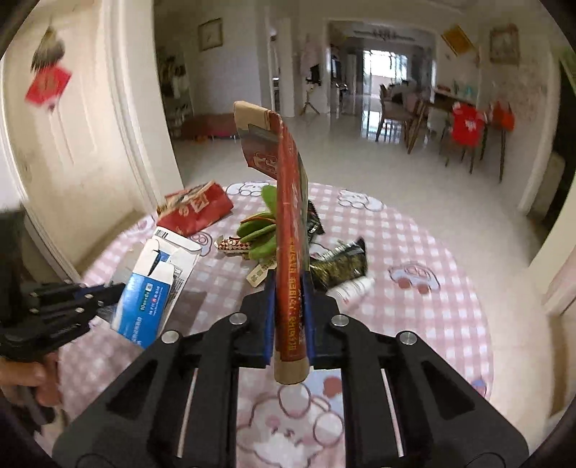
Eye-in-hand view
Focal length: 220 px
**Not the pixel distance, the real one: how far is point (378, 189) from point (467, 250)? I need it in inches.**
35.6 inches

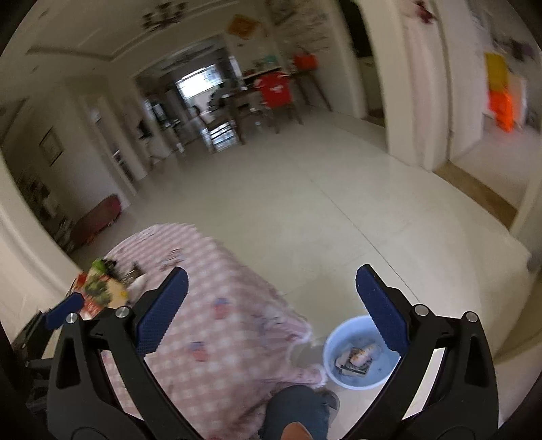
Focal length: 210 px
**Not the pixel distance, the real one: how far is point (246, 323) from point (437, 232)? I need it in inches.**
46.5 inches

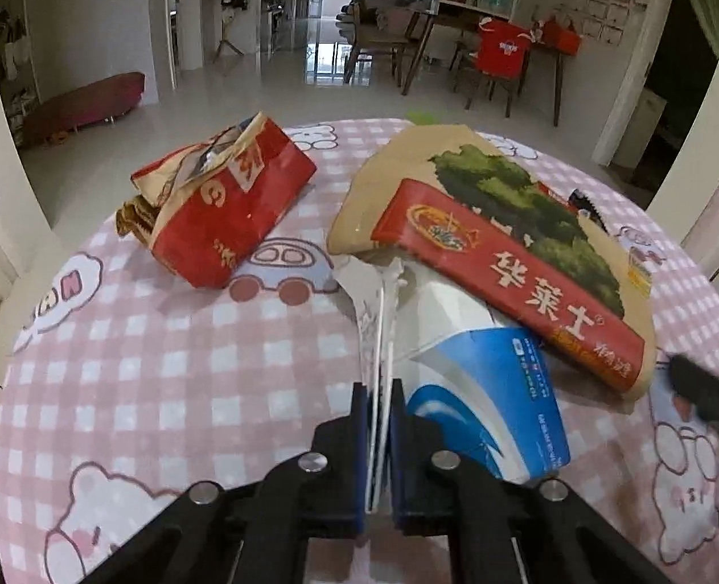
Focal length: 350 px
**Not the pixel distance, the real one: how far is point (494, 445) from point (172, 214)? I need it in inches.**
6.6 inches

